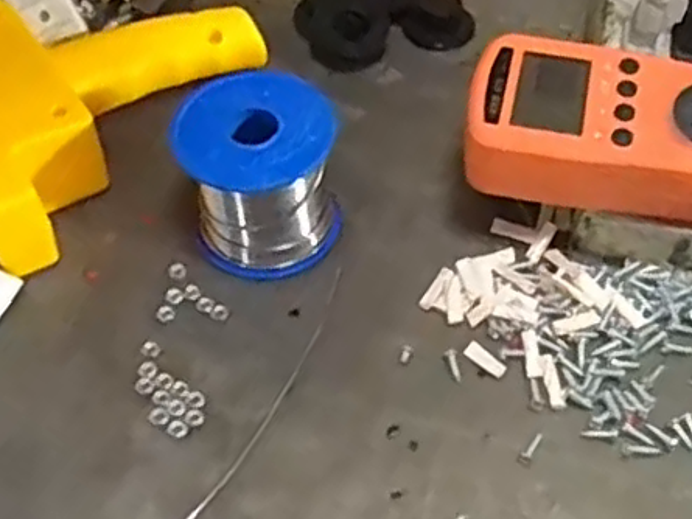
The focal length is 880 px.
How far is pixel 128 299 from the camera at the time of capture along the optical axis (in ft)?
1.22

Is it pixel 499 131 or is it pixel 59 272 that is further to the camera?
pixel 59 272

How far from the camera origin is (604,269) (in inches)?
14.64

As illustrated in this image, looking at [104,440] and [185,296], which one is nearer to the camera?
[104,440]

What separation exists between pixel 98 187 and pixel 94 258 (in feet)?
0.12

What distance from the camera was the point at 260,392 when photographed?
0.35 m

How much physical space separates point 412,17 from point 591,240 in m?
0.17

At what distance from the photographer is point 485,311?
1.193 ft

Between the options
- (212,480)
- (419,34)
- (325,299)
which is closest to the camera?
(212,480)

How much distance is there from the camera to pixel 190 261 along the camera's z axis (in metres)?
0.39

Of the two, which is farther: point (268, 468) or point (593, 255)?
point (593, 255)

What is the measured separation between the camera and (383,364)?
35.5 centimetres

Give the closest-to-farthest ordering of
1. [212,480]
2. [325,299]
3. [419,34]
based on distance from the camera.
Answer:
[212,480] < [325,299] < [419,34]

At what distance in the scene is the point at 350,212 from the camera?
0.40 metres

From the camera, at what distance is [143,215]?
403 mm

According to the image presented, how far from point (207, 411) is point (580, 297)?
15.9 centimetres

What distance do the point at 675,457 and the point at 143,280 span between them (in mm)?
227

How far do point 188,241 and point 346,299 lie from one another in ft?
0.25

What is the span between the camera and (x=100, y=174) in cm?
40.2

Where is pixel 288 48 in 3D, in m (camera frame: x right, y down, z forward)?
(-0.030, -0.110, 0.467)

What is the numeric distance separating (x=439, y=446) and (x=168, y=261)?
14.2cm

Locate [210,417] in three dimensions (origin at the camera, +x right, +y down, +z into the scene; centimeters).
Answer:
(-5.2, 6.1, 34.4)

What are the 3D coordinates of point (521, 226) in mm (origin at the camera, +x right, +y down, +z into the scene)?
(79, -15, 390)
